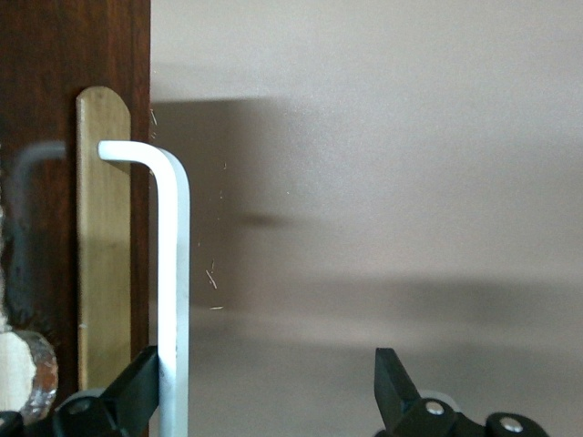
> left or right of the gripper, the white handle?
Left
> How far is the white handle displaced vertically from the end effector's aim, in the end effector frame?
Up 8.3 cm
